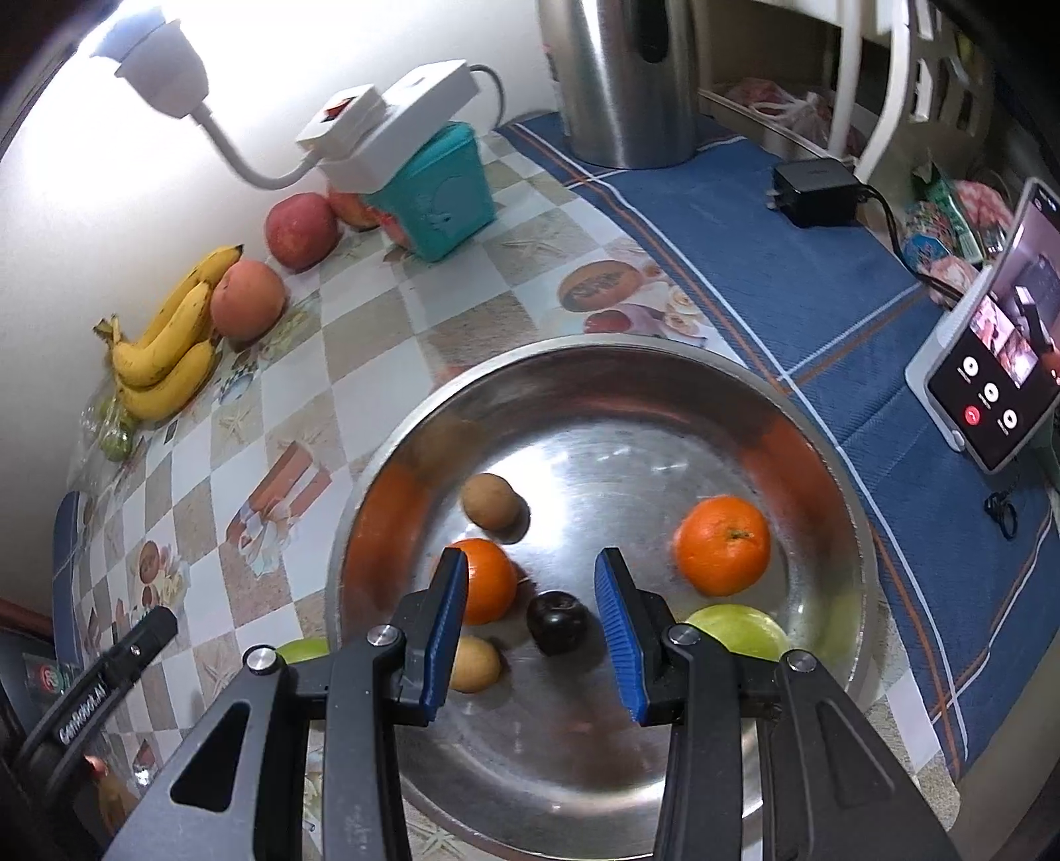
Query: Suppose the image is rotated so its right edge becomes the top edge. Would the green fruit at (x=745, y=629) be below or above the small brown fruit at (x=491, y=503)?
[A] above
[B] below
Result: A
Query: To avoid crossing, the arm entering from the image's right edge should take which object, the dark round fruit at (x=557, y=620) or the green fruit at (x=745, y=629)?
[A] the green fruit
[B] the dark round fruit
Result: A
